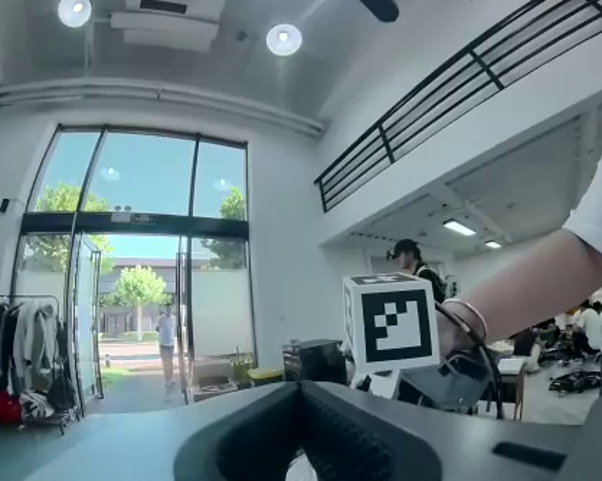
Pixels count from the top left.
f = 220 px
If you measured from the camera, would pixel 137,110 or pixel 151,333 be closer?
It looks like pixel 151,333 is nearer.

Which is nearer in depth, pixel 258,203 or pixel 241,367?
Should be pixel 241,367.

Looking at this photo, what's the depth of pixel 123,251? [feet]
The depth is 10.2 feet.

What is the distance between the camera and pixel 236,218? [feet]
Roughly 13.5 feet.

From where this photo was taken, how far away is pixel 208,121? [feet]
Maybe 13.7 feet.

